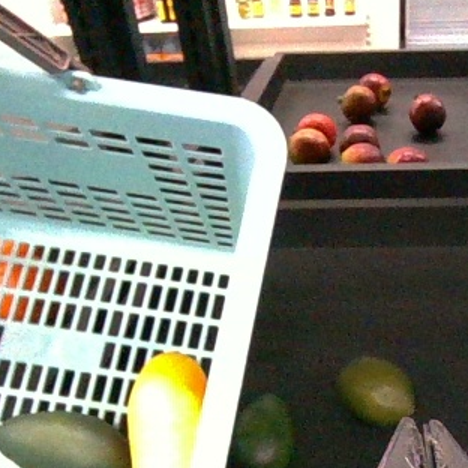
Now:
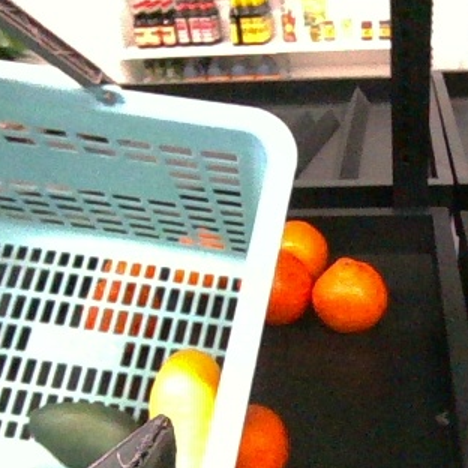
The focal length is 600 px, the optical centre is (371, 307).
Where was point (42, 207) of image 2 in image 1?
[12, 198]
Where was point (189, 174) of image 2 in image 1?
[170, 167]
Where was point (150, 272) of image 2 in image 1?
[131, 267]
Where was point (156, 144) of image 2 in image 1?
[133, 135]
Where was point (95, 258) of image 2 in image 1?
[71, 252]
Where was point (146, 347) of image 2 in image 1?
[127, 347]
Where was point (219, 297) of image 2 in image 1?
[204, 294]
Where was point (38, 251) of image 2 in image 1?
[10, 244]
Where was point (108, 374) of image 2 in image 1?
[87, 376]
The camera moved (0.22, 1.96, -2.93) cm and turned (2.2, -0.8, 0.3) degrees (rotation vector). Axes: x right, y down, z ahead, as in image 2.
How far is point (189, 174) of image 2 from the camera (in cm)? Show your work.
Match in image 1: (170, 167)
Lens distortion: small
Corrected for the turn = (170, 167) rotated by (-2.2, 0.8, -0.3) degrees = (180, 193)
Disparity in y = 193 − 174 = 19 px
Pixels from centre = 193 − 307 = -114 px
Depth = (focal length × move down − pixels from centre × move ahead) / disparity = (600 × 1.96 − (-114) × (-2.93)) / 19 = (1176 − 334.02) / 19 = 841.98 / 19 = 44.3 cm
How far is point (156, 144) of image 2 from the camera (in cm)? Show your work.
Match in image 1: (133, 135)
Lens distortion: small
Corrected for the turn = (133, 135) rotated by (-2.2, 0.8, -0.3) degrees = (144, 162)
Disparity in y = 162 − 144 = 18 px
Pixels from centre = 162 − 307 = -145 px
Depth = (focal length × move down − pixels from centre × move ahead) / disparity = (600 × 1.96 − (-145) × (-2.93)) / 18 = (1176 − 424.85) / 18 = 751.15 / 18 = 41.7 cm
